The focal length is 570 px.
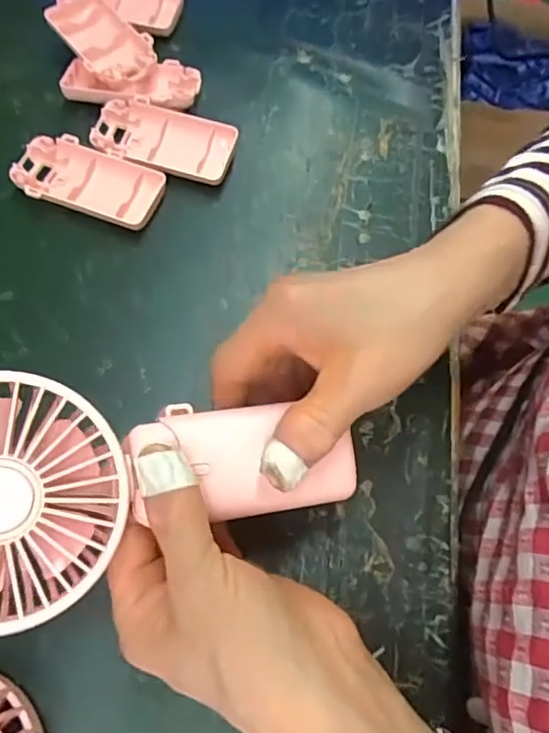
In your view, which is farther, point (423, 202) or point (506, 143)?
point (506, 143)

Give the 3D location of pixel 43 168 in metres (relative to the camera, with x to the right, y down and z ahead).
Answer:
(-0.157, -0.134, 0.376)

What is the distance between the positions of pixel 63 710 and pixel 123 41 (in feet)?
1.39

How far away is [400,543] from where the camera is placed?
292mm

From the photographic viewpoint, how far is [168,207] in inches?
14.62

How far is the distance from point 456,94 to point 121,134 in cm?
25.1

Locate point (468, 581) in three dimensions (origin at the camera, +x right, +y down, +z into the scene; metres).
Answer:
(0.105, 0.117, 0.319)

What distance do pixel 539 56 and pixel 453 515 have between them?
1267mm

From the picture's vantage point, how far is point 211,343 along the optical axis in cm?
33.4

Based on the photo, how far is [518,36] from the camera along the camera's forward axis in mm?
1280

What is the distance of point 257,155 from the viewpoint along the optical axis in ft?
1.32

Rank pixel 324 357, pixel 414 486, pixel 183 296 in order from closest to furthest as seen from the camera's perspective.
pixel 324 357 → pixel 414 486 → pixel 183 296

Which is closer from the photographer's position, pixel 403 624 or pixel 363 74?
pixel 403 624

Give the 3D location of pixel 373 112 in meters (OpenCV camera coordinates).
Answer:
(0.072, -0.186, 0.426)

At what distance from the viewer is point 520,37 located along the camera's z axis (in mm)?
1278

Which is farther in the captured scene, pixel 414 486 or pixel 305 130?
pixel 305 130

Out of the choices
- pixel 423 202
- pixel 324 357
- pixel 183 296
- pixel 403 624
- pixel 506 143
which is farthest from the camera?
pixel 506 143

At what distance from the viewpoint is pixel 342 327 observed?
0.728 feet

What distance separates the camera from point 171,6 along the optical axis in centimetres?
44.1

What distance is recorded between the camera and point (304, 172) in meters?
0.40

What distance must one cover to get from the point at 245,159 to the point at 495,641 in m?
0.32

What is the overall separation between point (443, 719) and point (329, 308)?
19.5 centimetres

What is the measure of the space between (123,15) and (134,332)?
30.1cm
